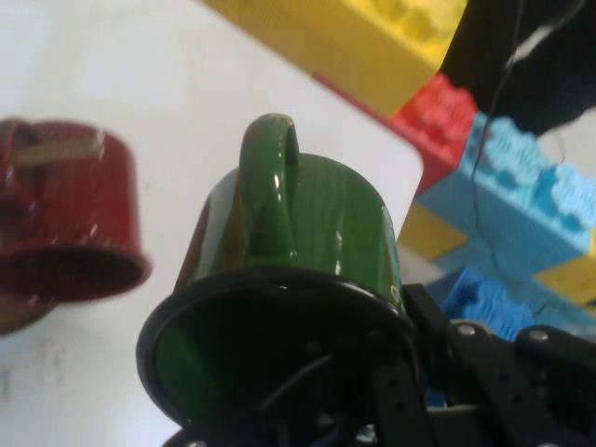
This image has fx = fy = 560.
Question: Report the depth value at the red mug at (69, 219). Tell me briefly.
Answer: I'd say 30.1 cm.

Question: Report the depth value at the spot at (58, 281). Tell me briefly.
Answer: I'd say 37.0 cm.

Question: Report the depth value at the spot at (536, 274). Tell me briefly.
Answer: I'd say 114.9 cm.

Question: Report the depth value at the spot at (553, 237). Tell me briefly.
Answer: I'd say 104.5 cm.

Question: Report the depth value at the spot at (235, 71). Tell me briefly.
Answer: I'd say 55.2 cm.

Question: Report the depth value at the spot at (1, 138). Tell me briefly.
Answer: I'd say 28.2 cm.

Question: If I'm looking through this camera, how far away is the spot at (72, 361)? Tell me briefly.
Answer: It's about 39.2 cm away.

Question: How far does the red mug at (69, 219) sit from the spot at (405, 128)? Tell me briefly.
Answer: About 76.6 cm, straight-line.

